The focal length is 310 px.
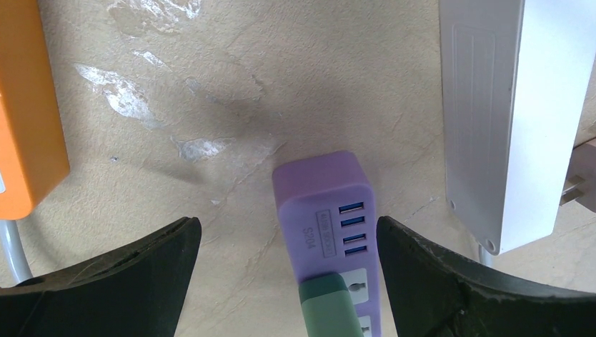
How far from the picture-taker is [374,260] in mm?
173

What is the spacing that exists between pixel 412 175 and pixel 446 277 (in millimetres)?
116

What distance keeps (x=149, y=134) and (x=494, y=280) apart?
0.149 m

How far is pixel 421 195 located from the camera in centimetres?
19.4

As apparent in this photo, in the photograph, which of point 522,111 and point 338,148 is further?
point 338,148

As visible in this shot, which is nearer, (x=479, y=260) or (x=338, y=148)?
(x=338, y=148)

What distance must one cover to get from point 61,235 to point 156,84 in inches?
4.26

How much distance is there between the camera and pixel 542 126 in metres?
0.118

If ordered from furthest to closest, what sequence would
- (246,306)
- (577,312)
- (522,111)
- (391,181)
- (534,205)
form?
1. (246,306)
2. (391,181)
3. (534,205)
4. (522,111)
5. (577,312)

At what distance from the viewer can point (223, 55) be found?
0.135m

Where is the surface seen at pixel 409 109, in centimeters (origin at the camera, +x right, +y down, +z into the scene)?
(5.9, -3.1, 16.2)

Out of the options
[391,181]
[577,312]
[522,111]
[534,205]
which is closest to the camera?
[577,312]

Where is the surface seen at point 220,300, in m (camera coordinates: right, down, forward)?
(-0.056, 0.096, 0.221)

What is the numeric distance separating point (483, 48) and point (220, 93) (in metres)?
0.112

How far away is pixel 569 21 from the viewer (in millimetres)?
98

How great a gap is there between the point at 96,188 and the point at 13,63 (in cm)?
7.1

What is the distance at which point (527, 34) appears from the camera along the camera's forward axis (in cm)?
9.9

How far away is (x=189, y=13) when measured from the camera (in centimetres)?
12.6

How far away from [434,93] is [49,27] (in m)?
0.174

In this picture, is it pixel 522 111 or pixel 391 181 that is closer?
pixel 522 111

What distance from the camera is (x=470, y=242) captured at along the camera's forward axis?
0.741ft

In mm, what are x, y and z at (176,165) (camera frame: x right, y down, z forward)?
(-63, -2, 160)

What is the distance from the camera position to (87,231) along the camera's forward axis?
0.174m
